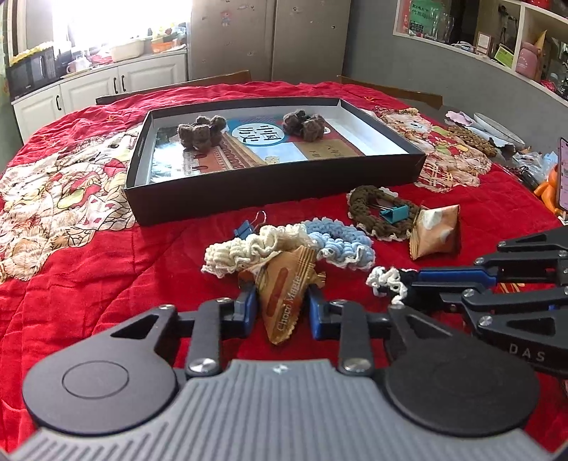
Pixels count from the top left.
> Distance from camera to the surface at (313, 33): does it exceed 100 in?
No
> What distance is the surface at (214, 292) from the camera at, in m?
Approximately 0.169 m.
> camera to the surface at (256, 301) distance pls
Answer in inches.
Its depth is about 5.3 in.
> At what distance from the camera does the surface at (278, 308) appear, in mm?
About 133 mm from the camera.
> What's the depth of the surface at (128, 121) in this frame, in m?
Around 0.397 m.
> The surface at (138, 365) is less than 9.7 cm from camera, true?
Yes
